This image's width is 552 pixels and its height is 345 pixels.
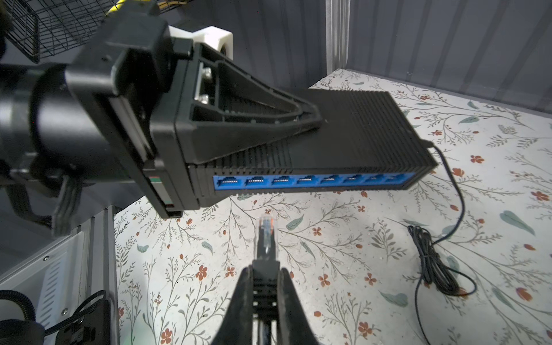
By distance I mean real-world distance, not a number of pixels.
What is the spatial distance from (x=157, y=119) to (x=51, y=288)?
0.484m

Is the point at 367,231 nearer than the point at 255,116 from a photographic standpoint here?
No

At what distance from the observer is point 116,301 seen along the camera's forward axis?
0.299m

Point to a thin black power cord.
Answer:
(433, 256)

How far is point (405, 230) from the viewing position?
0.859 feet

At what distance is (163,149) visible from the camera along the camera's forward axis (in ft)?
0.262

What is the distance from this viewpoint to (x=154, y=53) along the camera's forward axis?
72mm

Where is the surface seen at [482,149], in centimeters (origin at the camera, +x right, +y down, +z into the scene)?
(34.8, -2.8, 31.0)

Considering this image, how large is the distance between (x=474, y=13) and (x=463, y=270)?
42.6 cm

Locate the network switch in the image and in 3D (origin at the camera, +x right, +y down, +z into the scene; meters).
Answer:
(343, 131), at (0.048, -0.021, 0.119)

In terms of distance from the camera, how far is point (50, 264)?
37.9 cm

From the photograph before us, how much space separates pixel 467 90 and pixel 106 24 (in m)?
0.615

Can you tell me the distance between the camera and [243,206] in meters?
0.354

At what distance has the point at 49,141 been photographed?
0.082 metres

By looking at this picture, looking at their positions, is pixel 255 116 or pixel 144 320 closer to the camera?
pixel 255 116

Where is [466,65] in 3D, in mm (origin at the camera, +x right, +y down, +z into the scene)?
(415, -197, 399)

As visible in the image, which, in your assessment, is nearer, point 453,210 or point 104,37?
point 104,37

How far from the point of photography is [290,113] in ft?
0.360

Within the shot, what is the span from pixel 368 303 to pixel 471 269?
122 millimetres
